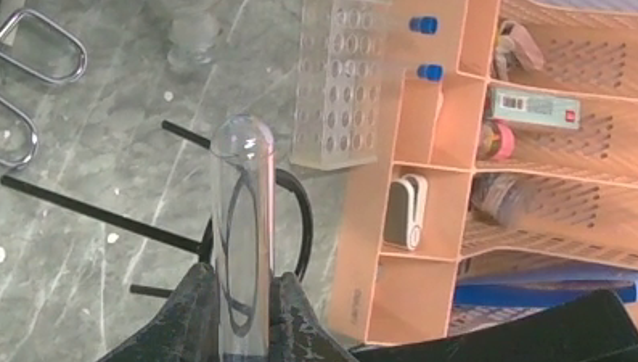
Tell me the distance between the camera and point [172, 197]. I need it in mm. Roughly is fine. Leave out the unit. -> 451
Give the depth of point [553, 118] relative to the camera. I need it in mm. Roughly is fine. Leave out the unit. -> 771
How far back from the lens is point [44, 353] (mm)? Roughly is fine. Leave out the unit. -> 389
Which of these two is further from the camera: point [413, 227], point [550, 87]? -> point [550, 87]
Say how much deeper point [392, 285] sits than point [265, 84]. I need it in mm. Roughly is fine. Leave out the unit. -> 147
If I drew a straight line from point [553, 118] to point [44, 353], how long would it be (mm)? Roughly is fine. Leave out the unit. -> 587
